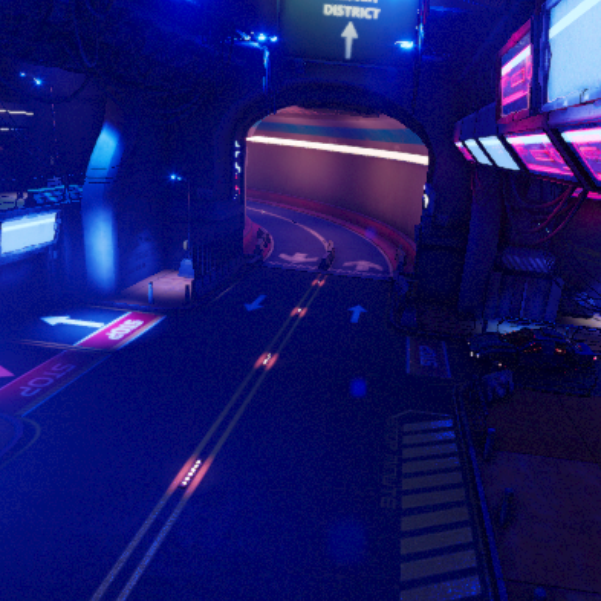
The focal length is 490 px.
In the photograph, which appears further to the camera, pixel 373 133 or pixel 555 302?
pixel 373 133

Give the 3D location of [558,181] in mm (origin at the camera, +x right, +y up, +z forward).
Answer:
(5713, 2632, 10113)

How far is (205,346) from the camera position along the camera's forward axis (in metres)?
21.8

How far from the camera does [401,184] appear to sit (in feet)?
149

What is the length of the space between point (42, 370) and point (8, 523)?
7.99 m

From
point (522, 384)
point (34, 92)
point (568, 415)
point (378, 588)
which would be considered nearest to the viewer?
point (378, 588)

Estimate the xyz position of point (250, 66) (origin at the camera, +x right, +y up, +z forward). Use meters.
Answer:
(-2.64, 13.09, 27.98)

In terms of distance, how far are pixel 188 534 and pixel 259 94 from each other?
82.4 ft

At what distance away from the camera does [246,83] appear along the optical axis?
28.4 meters

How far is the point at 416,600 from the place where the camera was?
32.8 feet

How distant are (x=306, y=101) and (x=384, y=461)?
83.5ft

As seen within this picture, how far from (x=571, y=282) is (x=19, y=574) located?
29493 mm

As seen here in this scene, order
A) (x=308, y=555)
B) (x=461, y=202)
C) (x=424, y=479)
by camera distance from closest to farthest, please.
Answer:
(x=308, y=555), (x=424, y=479), (x=461, y=202)

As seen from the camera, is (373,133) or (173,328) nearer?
(173,328)

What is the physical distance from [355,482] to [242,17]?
2526 cm

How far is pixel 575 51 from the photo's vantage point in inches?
236

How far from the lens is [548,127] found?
8075mm

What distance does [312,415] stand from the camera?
16.8 meters

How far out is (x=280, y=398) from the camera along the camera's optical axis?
17.8 metres

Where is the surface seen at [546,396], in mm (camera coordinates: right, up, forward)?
(9718, -3799, 18125)

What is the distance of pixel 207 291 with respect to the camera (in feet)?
92.5

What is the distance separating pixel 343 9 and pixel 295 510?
80.4 ft
